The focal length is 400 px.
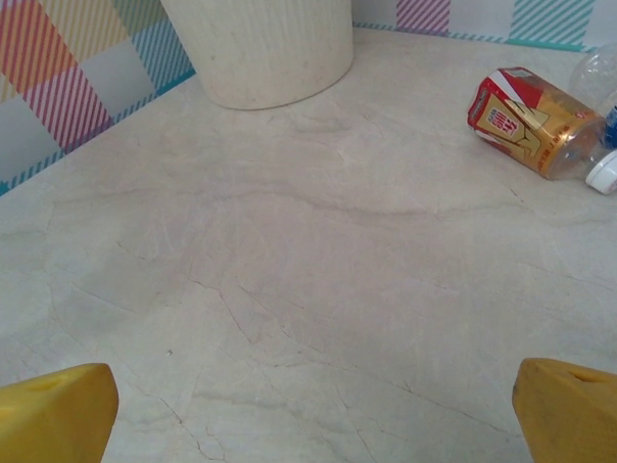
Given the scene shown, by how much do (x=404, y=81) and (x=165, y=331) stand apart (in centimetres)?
39.4

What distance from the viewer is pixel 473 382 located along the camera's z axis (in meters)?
0.240

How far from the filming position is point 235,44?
1.472 feet

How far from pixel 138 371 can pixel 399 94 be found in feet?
1.305

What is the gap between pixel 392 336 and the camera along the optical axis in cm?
27.0

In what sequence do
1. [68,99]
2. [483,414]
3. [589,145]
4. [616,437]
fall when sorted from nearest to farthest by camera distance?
1. [616,437]
2. [483,414]
3. [589,145]
4. [68,99]

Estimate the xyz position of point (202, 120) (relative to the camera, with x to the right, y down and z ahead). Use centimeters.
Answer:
(-14.0, -14.7, 53.0)

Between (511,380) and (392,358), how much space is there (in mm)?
70

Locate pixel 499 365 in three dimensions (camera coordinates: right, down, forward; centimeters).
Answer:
(11.6, 8.2, 24.3)

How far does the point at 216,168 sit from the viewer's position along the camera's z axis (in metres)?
0.447

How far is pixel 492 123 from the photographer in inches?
13.62

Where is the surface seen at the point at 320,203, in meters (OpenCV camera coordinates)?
(0.011, -0.026, 0.373)

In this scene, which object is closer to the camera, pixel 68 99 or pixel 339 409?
pixel 339 409

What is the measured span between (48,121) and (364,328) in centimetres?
54.3

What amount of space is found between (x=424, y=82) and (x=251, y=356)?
381mm

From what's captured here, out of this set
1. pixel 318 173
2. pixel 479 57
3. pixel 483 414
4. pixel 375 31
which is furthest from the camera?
pixel 375 31

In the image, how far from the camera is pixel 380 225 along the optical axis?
0.340m

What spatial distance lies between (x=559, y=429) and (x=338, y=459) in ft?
0.579

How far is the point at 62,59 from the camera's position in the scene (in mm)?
547

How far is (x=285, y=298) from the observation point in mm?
309

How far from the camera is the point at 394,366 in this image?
0.256m

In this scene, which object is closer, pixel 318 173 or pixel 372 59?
pixel 318 173
